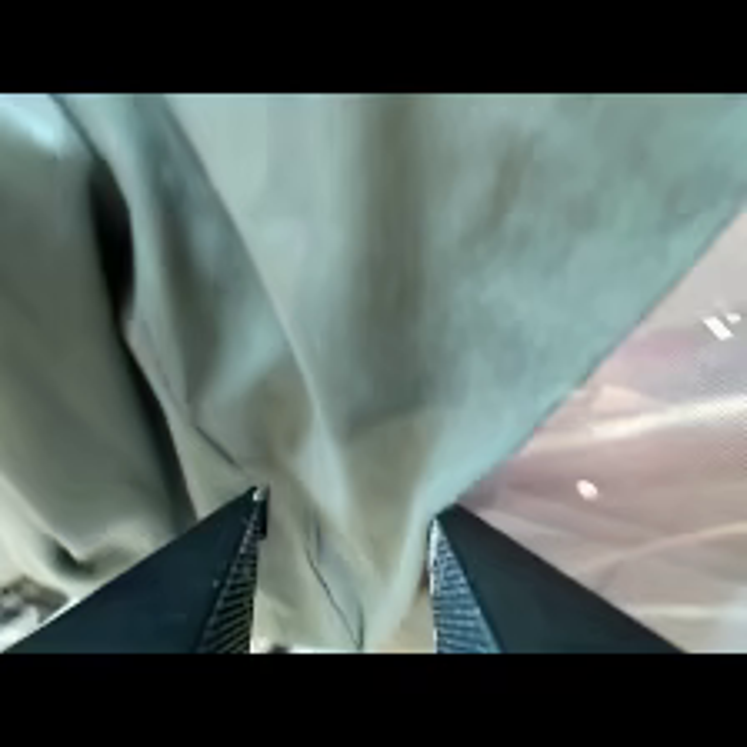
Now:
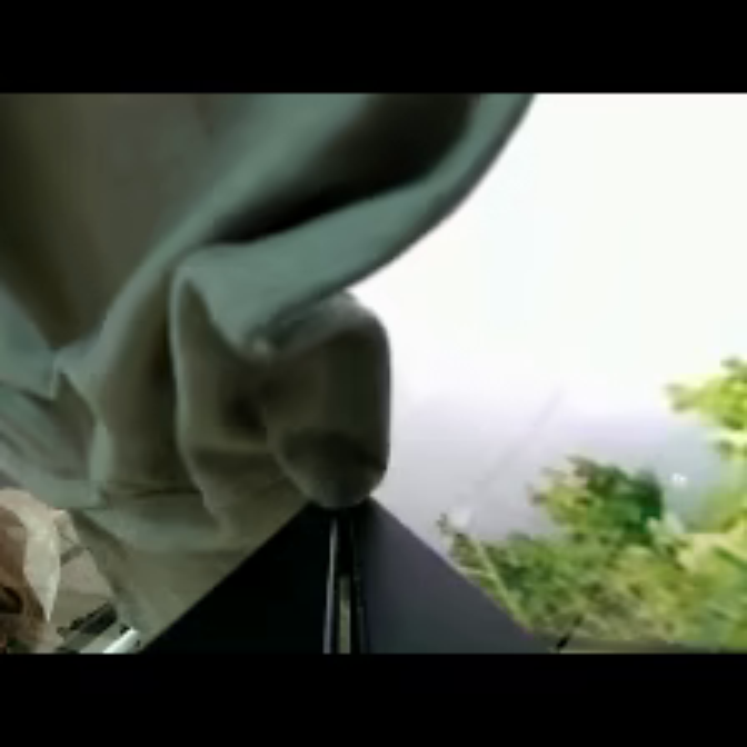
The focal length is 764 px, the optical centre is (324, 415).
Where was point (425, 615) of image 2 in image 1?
on the gripper
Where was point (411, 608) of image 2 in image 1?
on the gripper
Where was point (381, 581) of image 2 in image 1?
on the gripper
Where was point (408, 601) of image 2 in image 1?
on the gripper
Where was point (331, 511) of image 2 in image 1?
on the gripper
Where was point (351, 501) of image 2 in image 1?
on the gripper
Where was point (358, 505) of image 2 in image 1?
on the gripper
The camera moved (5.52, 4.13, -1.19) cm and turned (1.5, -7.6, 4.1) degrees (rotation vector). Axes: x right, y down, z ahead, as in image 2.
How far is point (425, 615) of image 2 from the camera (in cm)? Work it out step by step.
Match in image 1: it moves with the camera, so can't triangulate
Depth ≈ 10.8 cm
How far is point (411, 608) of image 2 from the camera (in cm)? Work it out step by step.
Match in image 1: it moves with the camera, so can't triangulate
Depth ≈ 11.0 cm
